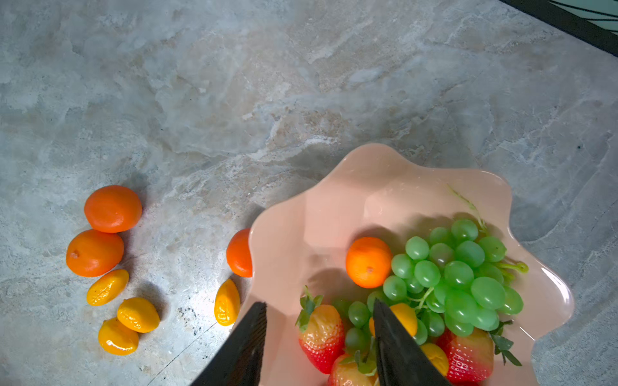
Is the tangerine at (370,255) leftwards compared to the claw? no
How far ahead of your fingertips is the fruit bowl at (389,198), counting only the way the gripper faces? That'd be 10.8 cm.
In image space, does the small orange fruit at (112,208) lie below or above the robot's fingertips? The small orange fruit at (112,208) appears above the robot's fingertips in the image.
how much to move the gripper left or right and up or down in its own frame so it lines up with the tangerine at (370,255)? To line the gripper up with the tangerine at (370,255) in its own frame, it should move 4.8 cm right and 4.7 cm down.
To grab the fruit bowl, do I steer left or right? That's right.
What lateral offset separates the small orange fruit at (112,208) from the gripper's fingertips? 18.6 cm left to line up with the small orange fruit at (112,208).
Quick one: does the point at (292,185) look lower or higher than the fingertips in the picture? The point at (292,185) is higher in the picture.
